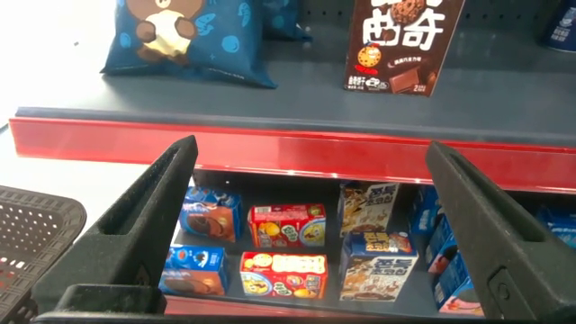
**Question:** Find the distance between the red lip at column 90, row 139 and the camera. No need to be exact.
**Answer:** 28 cm

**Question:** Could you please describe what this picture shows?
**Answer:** A black two-fingered gripper is in front of store-style shelves with a red front edge, holding colorful snack boxes below and blue bags and a brown box above.

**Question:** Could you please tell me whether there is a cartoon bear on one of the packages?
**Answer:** Yes, there is a cartoon bear on a blue bag.

